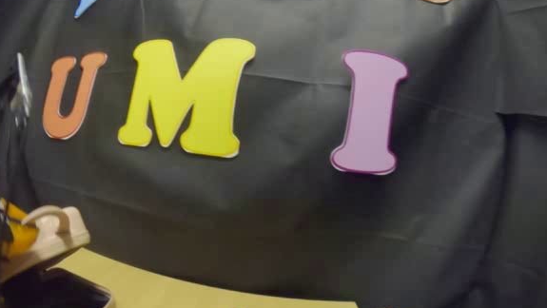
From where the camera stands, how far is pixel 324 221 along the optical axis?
721mm

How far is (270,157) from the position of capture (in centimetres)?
71.6

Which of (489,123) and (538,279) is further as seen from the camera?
(489,123)

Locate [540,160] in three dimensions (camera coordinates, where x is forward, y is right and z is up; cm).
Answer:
(60.0, 69.0, 1.9)

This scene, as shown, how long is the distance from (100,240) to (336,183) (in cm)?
68.6

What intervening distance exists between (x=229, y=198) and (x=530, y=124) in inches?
32.91

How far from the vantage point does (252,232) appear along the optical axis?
2.401 feet

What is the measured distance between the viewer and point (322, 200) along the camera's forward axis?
71.7cm

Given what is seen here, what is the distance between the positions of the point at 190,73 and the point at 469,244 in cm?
90.1

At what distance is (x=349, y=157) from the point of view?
0.705 meters

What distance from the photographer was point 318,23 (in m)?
0.706

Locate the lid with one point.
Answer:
[46, 238]

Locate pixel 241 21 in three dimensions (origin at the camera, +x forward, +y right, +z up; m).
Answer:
(0.718, -0.086, 0.379)

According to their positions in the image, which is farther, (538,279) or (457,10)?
(457,10)

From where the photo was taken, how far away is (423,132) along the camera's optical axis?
0.708 metres

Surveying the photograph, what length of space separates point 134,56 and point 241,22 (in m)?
0.296

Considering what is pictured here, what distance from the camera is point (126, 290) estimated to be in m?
0.650
